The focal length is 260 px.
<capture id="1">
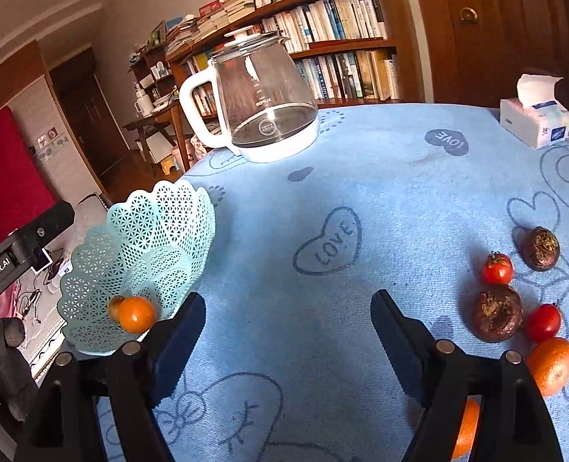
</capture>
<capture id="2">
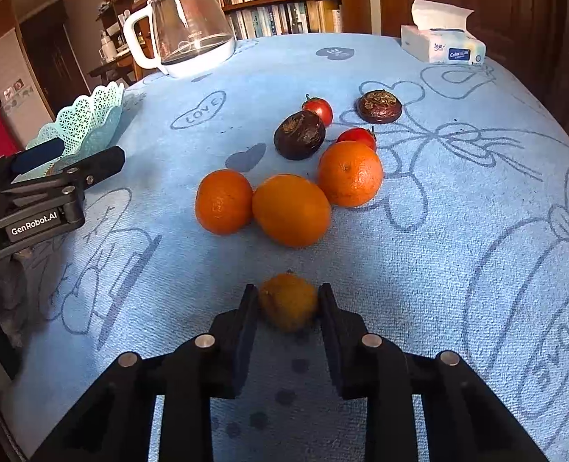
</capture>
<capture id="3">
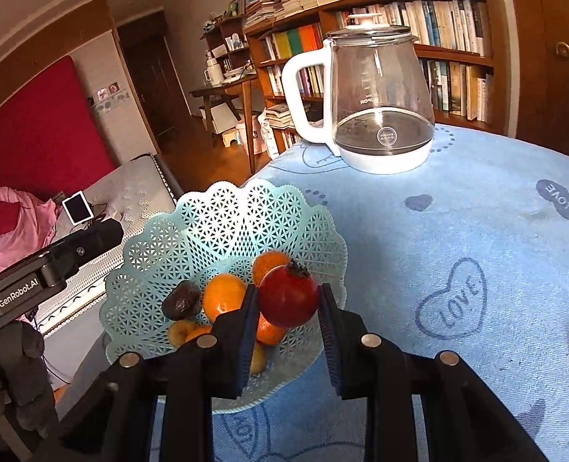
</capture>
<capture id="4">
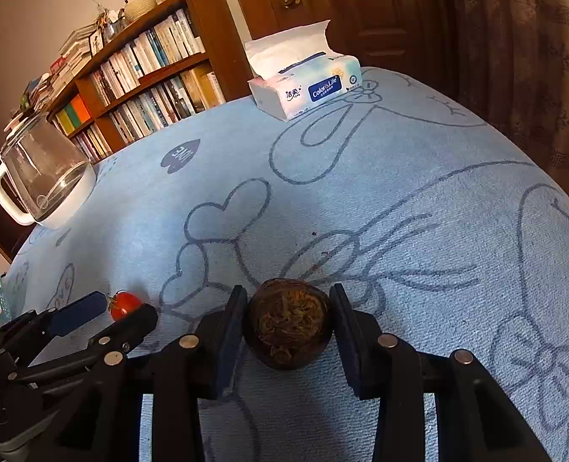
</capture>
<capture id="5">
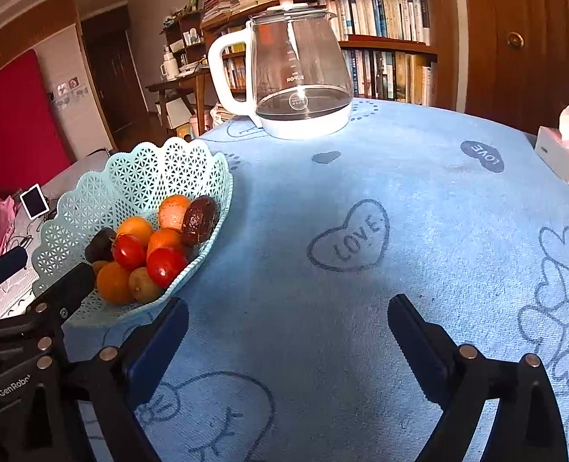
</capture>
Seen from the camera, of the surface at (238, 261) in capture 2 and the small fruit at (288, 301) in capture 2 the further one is the surface at (238, 261) in capture 2.
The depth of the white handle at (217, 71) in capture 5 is 31.7 cm.
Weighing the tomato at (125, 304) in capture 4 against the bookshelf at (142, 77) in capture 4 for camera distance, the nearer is the tomato.
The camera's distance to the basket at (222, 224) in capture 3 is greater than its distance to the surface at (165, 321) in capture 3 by 5.2 cm.
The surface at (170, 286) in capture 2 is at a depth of 14.3 cm.
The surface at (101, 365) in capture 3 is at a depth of 19.3 cm.
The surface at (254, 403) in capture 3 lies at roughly 12.1 cm from the camera.
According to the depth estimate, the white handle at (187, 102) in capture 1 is 35.1 cm from the camera.
